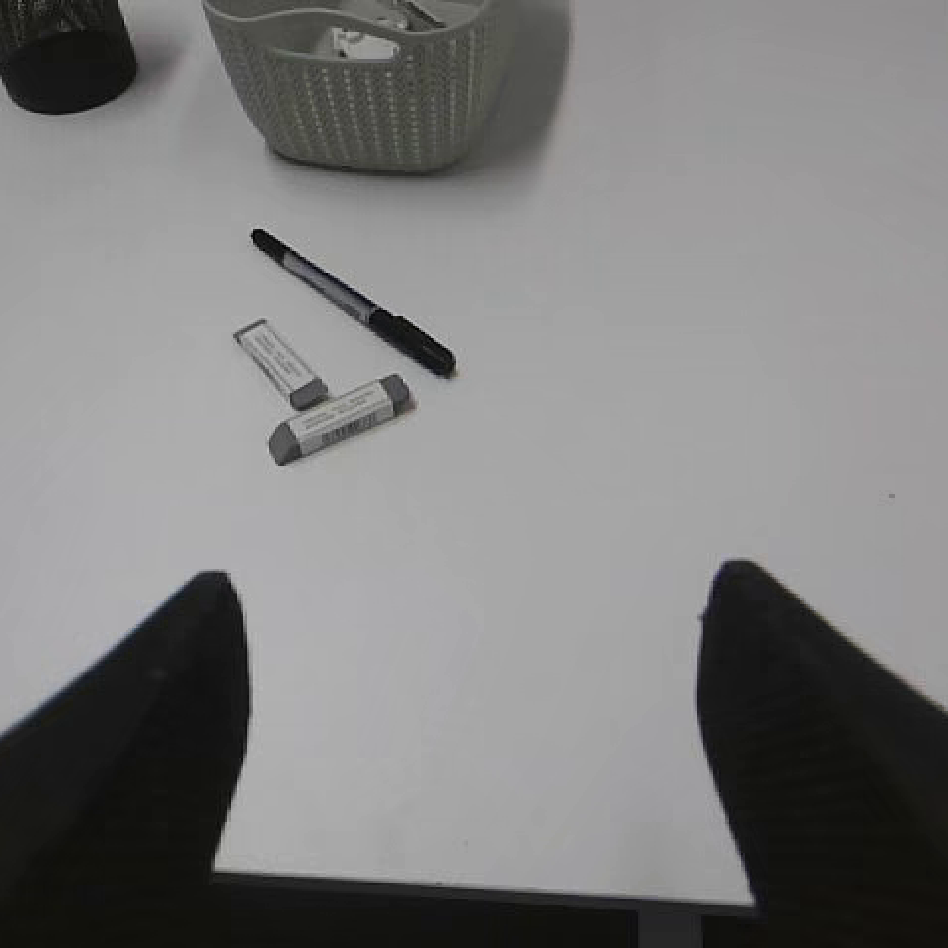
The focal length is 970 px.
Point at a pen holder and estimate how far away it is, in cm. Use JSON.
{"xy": [346, 87], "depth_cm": 47.9}
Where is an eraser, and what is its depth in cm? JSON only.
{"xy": [346, 415], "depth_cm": 41.8}
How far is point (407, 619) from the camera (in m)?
0.37
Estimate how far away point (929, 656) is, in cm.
35.8
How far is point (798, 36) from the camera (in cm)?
60.1
